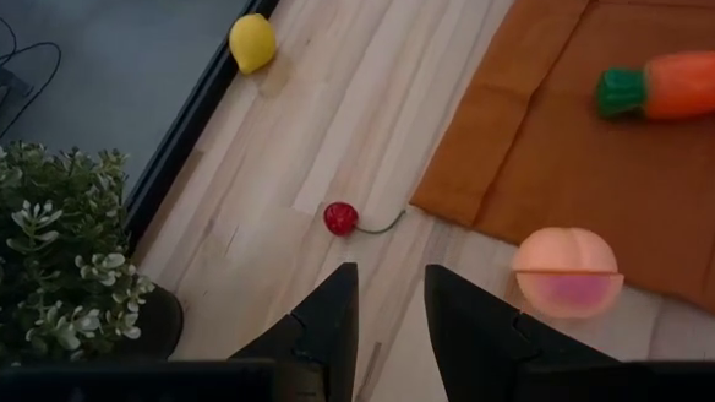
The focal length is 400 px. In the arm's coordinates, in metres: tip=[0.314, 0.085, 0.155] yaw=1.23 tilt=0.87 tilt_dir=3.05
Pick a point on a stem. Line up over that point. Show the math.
Stem: at (374, 232)
Going straight down, the gripper lands at: (444, 364)
Offset right in the image ≈ -0.043 m
Offset up in the image ≈ 0.095 m
Image right, in the arm's axes = (cos(yaw), sin(yaw)) = (cos(1.23), sin(1.23)) = (0.334, 0.942)
Image up, in the arm's axes = (-sin(yaw), cos(yaw)) = (-0.942, 0.334)
Move = offset right × image right + offset up × image up = -0.043 × (0.334, 0.942) + 0.095 × (-0.942, 0.334) = (-0.104, -0.009) m
Goal = tip + move = (0.314, 0.085) + (-0.104, -0.009) = (0.210, 0.076) m
Distance to move = √((-0.104)² + (-0.009)²) = 0.104 m
Lined up already (within 0.02 m)? 0.104 ≥ 0.02, so no
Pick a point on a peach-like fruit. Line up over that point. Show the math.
Peach-like fruit: at (565, 272)
Going straight down, the gripper lands at: (444, 364)
Offset right in the image ≈ 0.069 m
Offset up in the image ≈ 0.035 m
Image right, in the arm's axes = (cos(yaw), sin(yaw)) = (cos(1.23), sin(1.23)) = (0.334, 0.942)
Image up, in the arm's axes = (-sin(yaw), cos(yaw)) = (-0.942, 0.334)
Move = offset right × image right + offset up × image up = 0.069 × (0.334, 0.942) + 0.035 × (-0.942, 0.334) = (-0.010, 0.077) m
Goal = tip + move = (0.314, 0.085) + (-0.010, 0.077) = (0.304, 0.162) m
Distance to move = √((-0.010)² + 0.077²) = 0.078 m
Lined up already (within 0.02 m)? 0.078 ≥ 0.02, so no
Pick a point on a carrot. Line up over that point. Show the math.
Carrot: at (678, 85)
Going straight down, the gripper lands at: (444, 364)
Offset right in the image ≈ 0.158 m
Offset up in the image ≈ 0.146 m
Image right, in the arm's axes = (cos(yaw), sin(yaw)) = (cos(1.23), sin(1.23)) = (0.334, 0.942)
Image up, in the arm's axes = (-sin(yaw), cos(yaw)) = (-0.942, 0.334)
Move = offset right × image right + offset up × image up = 0.158 × (0.334, 0.942) + 0.146 × (-0.942, 0.334) = (-0.085, 0.198) m
Goal = tip + move = (0.314, 0.085) + (-0.085, 0.198) = (0.229, 0.283) m
Distance to move = √((-0.085)² + 0.198²) = 0.215 m
Lined up already (within 0.02 m)? 0.215 ≥ 0.02, so no
